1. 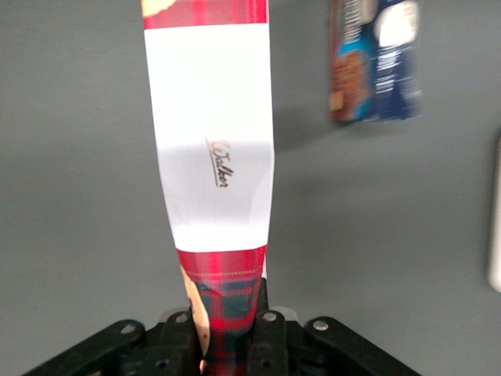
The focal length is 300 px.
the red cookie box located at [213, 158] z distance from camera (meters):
0.099
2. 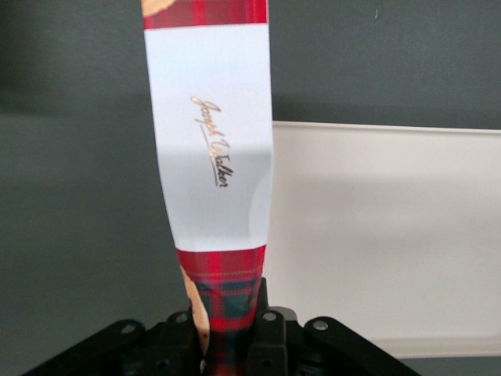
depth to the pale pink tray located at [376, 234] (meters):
0.333
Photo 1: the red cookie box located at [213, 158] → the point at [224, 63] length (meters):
0.029
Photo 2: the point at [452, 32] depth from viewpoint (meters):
0.283
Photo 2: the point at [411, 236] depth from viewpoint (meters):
0.337
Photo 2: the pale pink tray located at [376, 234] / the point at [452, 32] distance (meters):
0.209
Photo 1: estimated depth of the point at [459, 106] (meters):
0.383
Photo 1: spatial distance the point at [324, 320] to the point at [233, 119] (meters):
0.077
